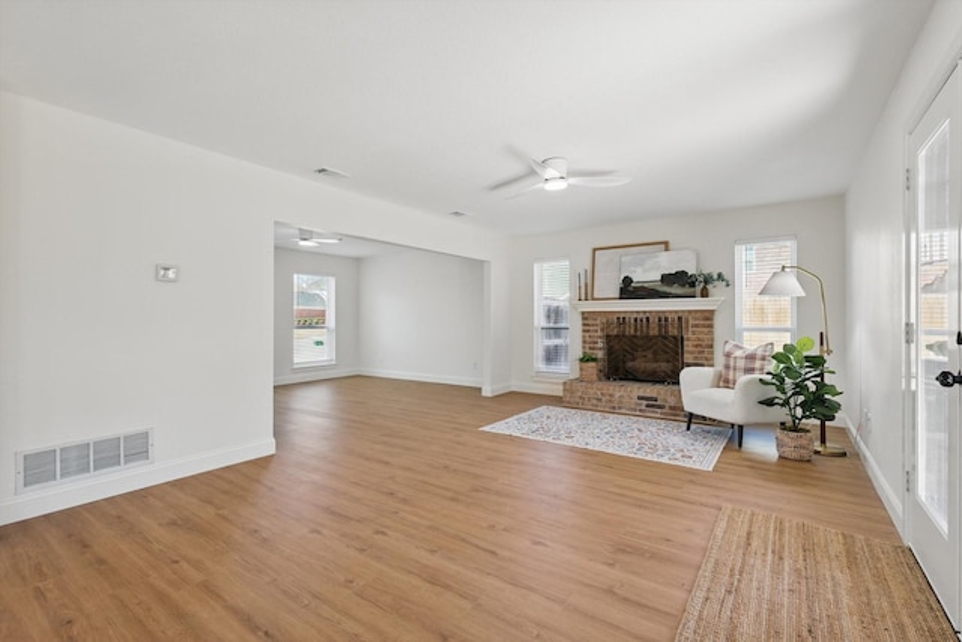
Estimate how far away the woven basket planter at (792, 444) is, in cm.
387.7
